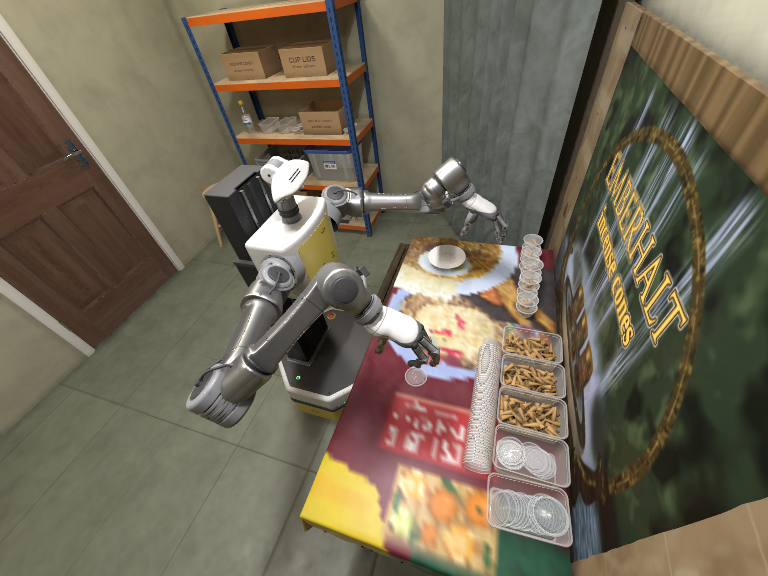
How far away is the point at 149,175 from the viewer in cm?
233.6

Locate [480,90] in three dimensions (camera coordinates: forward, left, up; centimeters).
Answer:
(169.5, -50.5, 103.4)

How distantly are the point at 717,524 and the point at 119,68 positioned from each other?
312.4cm

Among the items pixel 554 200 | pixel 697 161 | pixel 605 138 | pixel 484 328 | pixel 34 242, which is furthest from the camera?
pixel 34 242

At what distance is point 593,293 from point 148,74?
297.5 cm

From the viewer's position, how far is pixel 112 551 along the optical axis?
53.32 inches

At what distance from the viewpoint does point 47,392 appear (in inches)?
76.76

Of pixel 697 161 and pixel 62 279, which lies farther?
pixel 62 279

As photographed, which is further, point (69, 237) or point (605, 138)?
point (69, 237)

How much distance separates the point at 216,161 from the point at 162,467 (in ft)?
7.911

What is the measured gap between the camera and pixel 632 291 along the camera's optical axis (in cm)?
57.0

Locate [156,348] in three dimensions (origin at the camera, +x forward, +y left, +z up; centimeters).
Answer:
(211.0, 148.3, -39.4)

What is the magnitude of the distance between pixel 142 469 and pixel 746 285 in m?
2.174

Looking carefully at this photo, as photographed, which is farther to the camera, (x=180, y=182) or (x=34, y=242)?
(x=180, y=182)

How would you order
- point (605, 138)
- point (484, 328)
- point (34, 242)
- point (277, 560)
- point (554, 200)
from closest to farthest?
point (605, 138) → point (484, 328) → point (277, 560) → point (554, 200) → point (34, 242)

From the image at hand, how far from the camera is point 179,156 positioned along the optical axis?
2.533 meters

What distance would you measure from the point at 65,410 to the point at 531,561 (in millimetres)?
2447

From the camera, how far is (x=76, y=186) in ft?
6.372

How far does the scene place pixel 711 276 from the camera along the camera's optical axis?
1.242ft

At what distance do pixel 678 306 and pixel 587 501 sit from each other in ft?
1.427

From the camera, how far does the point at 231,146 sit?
2.987 metres

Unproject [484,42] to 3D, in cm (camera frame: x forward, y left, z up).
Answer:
(155.1, -48.1, 117.6)

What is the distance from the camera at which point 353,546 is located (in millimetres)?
1278
